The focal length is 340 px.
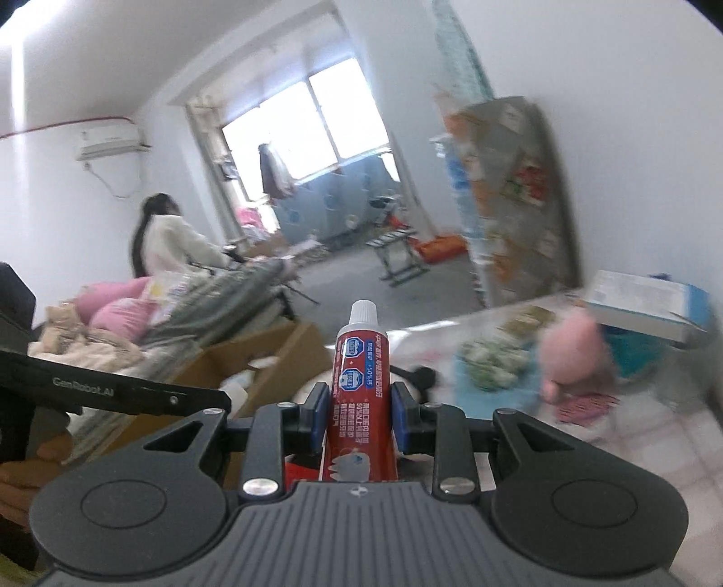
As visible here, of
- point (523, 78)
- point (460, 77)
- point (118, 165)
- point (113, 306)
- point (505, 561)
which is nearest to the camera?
point (505, 561)

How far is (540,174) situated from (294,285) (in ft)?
9.477

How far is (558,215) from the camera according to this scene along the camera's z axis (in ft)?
2.120

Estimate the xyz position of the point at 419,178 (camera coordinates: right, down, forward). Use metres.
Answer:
(0.443, -0.992, 2.402)

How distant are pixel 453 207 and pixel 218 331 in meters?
1.948

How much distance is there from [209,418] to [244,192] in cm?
427.2

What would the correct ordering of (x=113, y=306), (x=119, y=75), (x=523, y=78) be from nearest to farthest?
(x=523, y=78)
(x=113, y=306)
(x=119, y=75)

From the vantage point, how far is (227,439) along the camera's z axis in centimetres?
8.2

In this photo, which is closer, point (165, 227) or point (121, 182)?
point (165, 227)

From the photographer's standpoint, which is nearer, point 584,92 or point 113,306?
point 584,92

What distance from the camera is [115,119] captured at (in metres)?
2.398

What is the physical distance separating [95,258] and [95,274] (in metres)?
0.149

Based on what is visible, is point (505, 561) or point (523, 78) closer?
point (505, 561)

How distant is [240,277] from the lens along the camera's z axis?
52.48 inches

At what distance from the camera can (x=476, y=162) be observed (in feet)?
2.150

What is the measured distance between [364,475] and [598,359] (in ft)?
0.933

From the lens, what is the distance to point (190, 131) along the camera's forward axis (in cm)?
288.9

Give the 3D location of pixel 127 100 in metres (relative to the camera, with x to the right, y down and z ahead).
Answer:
(-2.395, -2.129, 2.322)

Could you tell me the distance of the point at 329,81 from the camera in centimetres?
326.4

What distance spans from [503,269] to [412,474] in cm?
62.5

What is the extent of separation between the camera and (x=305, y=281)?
3.301 meters

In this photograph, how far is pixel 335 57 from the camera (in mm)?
3066

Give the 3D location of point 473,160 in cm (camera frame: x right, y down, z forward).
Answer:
(24.8, -32.6, 66.4)
